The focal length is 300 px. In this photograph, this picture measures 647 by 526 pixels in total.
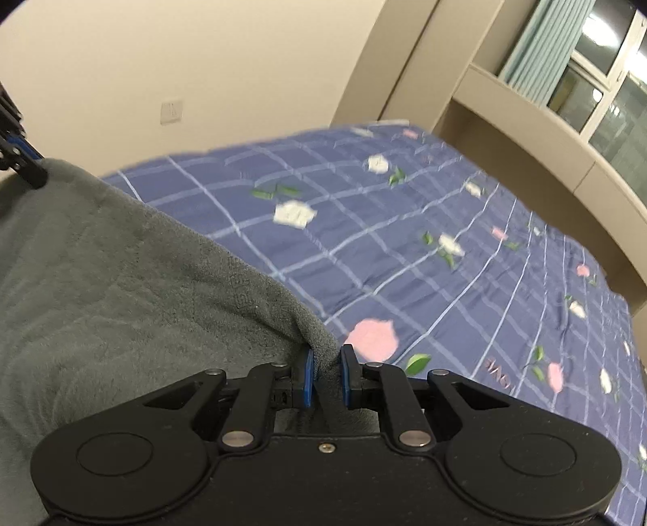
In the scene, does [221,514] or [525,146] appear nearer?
[221,514]

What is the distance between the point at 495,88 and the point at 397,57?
50.3cm

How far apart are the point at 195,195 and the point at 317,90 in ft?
4.366

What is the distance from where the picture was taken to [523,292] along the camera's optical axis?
42.3cm

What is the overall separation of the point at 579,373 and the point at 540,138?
3.551ft

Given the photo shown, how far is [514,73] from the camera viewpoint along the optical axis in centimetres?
113.8

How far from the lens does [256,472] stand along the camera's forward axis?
46mm

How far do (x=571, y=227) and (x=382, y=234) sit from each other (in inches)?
52.33

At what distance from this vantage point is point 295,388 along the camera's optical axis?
95 mm

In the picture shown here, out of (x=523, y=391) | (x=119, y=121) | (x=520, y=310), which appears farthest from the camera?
(x=119, y=121)

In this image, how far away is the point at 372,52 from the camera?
1.222m

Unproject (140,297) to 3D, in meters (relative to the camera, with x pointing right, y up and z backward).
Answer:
(-0.113, -0.011, -0.154)

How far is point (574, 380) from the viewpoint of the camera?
1.061 feet

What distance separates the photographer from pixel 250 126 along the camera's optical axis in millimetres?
1209

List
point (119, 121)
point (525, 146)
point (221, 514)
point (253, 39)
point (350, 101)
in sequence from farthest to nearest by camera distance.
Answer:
point (350, 101)
point (525, 146)
point (253, 39)
point (119, 121)
point (221, 514)

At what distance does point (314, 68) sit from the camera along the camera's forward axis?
1.174 m

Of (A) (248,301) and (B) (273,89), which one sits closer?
(A) (248,301)

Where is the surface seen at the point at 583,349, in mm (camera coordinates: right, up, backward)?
(447, -125, -381)

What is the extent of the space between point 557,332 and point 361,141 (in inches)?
19.86

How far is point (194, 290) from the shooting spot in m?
0.151

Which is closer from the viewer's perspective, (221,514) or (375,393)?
(221,514)

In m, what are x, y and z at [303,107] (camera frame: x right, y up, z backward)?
(-0.132, 0.861, -1.344)

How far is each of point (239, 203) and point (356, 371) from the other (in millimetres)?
259
